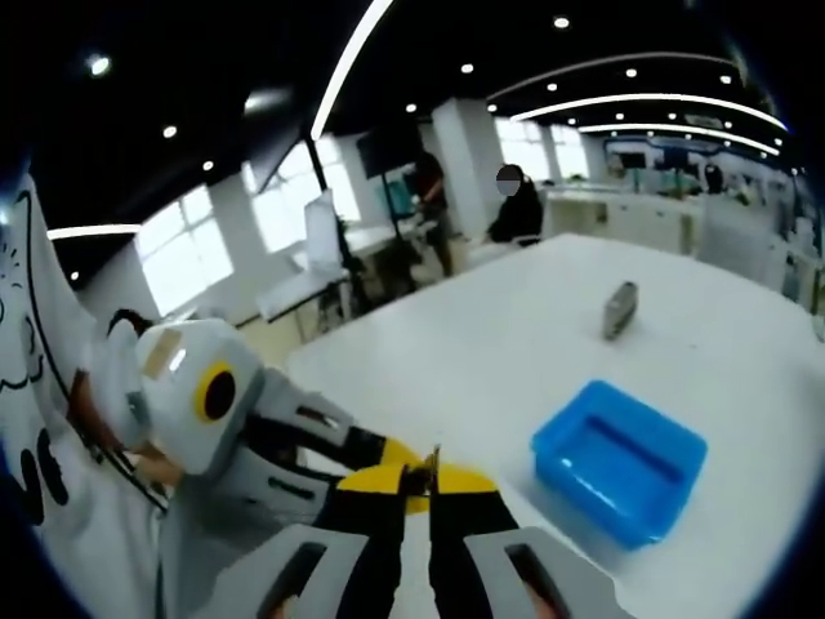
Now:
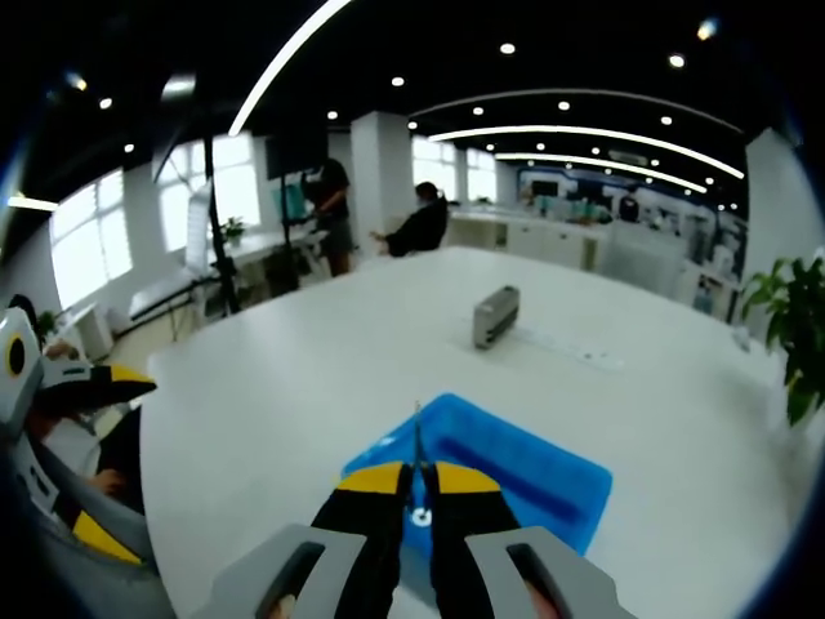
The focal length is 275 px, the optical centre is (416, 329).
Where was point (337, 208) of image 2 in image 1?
[438, 198]
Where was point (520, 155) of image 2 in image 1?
[602, 127]
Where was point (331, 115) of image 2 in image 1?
[410, 108]
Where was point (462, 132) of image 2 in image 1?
[541, 109]
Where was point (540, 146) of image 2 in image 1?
[619, 116]
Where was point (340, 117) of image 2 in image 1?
[420, 109]
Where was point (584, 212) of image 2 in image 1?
[674, 183]
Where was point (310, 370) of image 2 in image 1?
[468, 363]
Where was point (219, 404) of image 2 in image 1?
[386, 397]
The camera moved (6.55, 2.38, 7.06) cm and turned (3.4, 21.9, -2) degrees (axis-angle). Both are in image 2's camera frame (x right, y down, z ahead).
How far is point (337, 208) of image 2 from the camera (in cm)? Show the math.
Match in image 1: (438, 198)
Lens distortion: too large to triangulate
Depth by eye ≈ 214.8 cm
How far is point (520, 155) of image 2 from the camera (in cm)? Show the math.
Match in image 1: (602, 127)
Lens distortion: too large to triangulate
Depth by eye ≈ 462.7 cm
